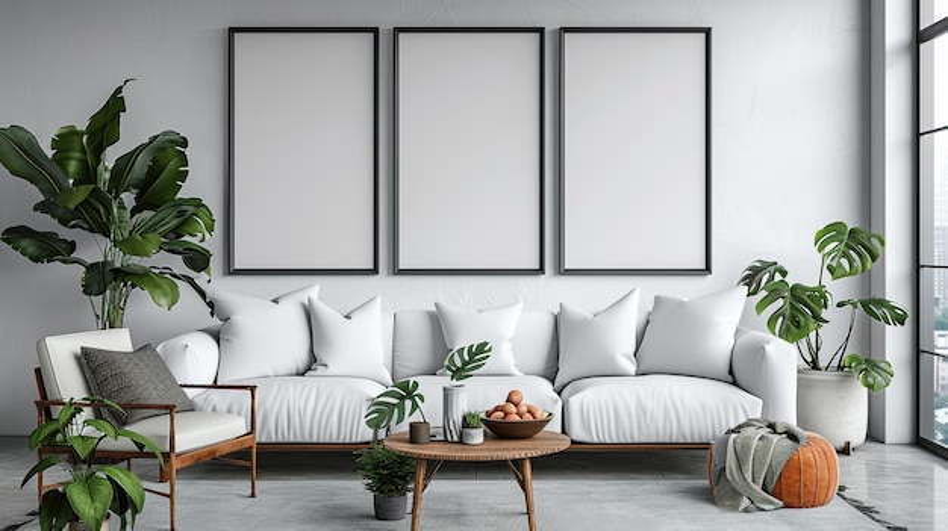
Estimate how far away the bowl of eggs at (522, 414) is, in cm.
385.7
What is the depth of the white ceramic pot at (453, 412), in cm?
381.8
